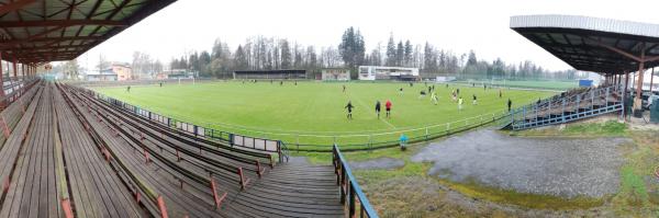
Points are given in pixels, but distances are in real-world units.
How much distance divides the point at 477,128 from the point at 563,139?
581cm

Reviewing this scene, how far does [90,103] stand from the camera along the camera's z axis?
18.3 m

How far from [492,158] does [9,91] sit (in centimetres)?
2655

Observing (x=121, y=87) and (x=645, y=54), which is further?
(x=121, y=87)

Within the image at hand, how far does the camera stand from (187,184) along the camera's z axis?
6824 mm

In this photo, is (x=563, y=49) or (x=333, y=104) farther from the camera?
(x=333, y=104)

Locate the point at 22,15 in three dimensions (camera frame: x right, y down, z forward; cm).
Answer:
(-1092, -332, 1288)

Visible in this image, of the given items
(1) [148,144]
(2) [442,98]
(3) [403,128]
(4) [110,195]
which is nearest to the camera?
(4) [110,195]

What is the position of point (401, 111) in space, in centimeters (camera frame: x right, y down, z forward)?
(586, 18, 2948)

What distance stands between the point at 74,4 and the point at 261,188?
980 cm

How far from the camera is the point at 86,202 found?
4594 millimetres

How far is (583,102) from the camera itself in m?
20.7

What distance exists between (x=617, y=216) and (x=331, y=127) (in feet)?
49.0

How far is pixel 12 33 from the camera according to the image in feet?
59.2

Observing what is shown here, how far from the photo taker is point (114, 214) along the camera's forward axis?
4750mm

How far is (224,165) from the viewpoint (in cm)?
782

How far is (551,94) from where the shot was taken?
50188mm

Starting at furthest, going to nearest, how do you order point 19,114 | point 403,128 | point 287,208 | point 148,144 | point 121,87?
1. point 121,87
2. point 403,128
3. point 19,114
4. point 148,144
5. point 287,208

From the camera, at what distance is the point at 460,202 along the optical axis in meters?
10.3

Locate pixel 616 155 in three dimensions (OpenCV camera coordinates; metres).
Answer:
(10.80, 1.73, 13.61)

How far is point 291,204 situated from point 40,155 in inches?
193

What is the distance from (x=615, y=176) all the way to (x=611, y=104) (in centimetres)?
1075

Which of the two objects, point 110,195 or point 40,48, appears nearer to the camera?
point 110,195
